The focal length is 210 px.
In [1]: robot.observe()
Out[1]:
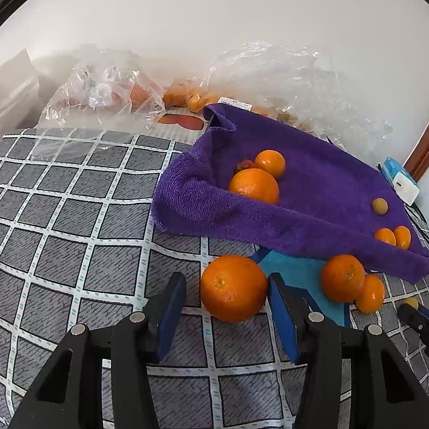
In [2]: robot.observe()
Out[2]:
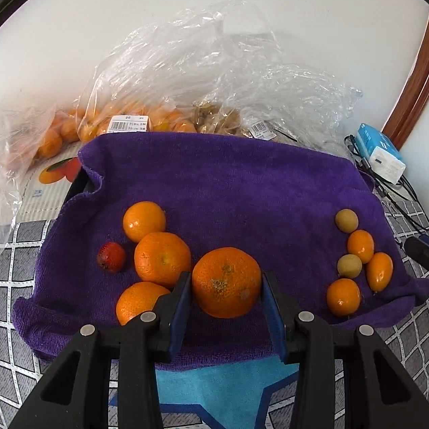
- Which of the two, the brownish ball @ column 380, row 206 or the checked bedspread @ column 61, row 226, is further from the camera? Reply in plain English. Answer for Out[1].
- The farther one is the brownish ball.
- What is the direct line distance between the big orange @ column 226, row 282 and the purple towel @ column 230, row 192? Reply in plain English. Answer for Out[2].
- Around 12.5 centimeters, point to point.
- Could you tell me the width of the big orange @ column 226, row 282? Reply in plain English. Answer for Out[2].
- Around 3.7 centimeters across.
